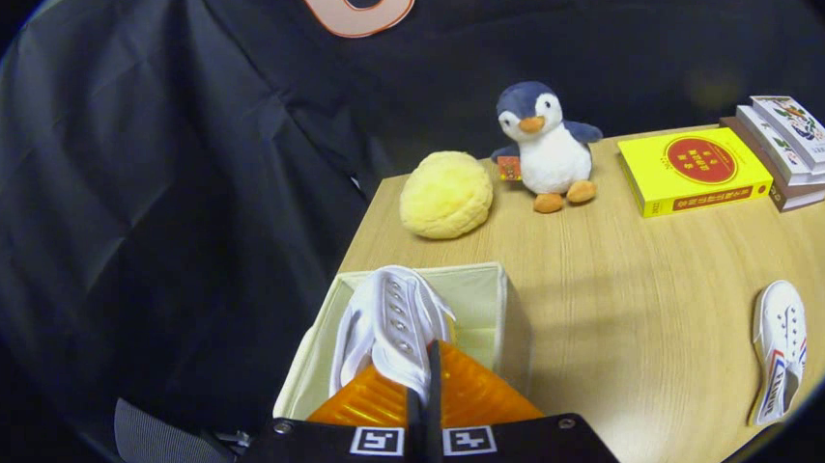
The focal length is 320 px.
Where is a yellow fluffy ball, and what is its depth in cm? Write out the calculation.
Position in the image: (448, 188)
Edge pixels: (401, 195), (492, 195)
Apparent size = 492 − 401 = 91 px
Physical size ≈ 14.1 cm
Distance from the camera = focal length × physical size ÷ apparent size = 320 × 14.1 ÷ 91 = 49.6 cm
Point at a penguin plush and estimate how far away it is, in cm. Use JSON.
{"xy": [552, 140], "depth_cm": 43.4}
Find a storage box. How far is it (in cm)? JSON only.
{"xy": [474, 286], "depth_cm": 27.8}
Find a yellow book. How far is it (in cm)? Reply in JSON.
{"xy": [671, 188], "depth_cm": 36.0}
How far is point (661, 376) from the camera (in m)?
0.223
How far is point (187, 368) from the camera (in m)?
0.567
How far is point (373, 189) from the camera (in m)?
1.060
